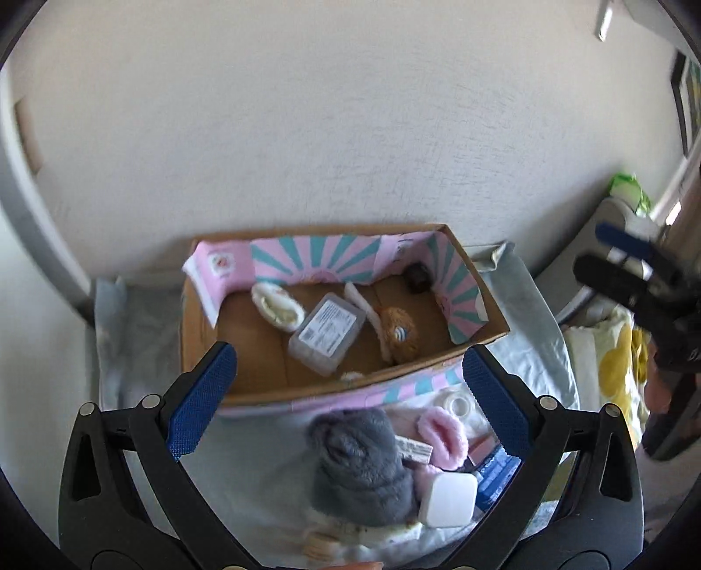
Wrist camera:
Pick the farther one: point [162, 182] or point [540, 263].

point [540, 263]

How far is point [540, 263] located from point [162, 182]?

around 72.1 cm

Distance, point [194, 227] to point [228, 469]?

around 28.0 cm

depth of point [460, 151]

around 26.6 cm

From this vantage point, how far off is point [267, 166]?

around 23.6 cm

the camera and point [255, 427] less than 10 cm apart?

no

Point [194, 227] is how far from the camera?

around 26.7 cm

